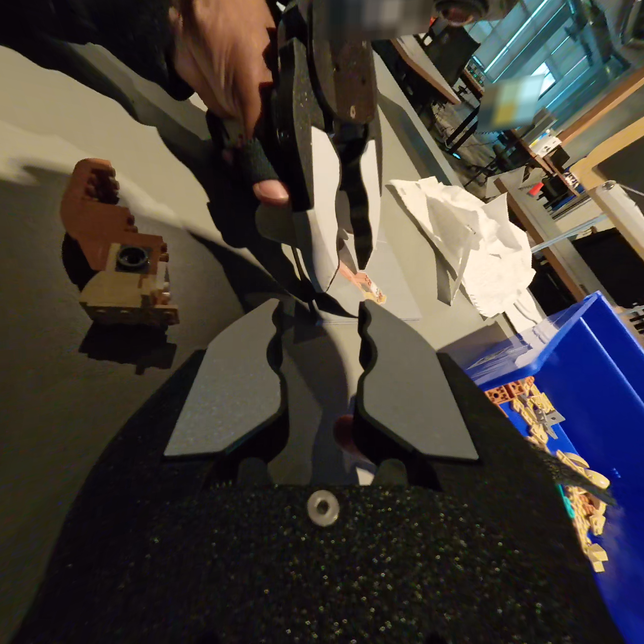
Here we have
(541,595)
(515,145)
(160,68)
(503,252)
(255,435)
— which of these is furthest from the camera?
(515,145)

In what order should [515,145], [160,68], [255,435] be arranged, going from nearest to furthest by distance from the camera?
[255,435] < [160,68] < [515,145]

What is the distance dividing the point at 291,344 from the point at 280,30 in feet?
0.529

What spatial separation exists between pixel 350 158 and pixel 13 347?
0.672 ft

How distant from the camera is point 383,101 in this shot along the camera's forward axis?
0.564 meters

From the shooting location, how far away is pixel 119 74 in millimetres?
198

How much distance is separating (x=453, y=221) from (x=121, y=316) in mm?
367

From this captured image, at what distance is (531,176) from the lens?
16.131ft

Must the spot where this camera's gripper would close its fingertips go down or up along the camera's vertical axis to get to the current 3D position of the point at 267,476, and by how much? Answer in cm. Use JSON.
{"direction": "down", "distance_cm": 4.2}

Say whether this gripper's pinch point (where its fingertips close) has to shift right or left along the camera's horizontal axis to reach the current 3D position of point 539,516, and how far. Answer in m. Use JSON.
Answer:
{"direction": "right", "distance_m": 0.043}

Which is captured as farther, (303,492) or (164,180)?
(164,180)

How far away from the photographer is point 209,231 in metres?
0.182

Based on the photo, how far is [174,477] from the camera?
0.188ft

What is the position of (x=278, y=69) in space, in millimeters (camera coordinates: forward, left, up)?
(142, 23, 132)

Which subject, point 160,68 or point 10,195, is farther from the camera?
point 160,68

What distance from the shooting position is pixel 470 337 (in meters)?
0.307

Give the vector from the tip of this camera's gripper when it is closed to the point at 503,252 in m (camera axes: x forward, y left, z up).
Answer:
(0.209, -0.238, 0.081)

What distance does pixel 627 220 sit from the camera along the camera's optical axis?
0.369m

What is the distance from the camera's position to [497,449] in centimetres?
6.4

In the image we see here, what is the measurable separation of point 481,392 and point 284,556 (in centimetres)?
6.5

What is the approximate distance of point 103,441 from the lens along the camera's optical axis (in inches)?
4.27

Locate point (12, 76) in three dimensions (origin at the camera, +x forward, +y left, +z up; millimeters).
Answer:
(156, 179, 142)

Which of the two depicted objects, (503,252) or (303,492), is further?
(503,252)

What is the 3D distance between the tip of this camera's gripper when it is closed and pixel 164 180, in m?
0.140

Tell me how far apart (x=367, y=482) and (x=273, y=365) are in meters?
0.110

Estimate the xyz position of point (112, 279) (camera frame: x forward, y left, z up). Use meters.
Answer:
(0.117, 0.091, 0.019)

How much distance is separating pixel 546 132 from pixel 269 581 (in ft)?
15.756
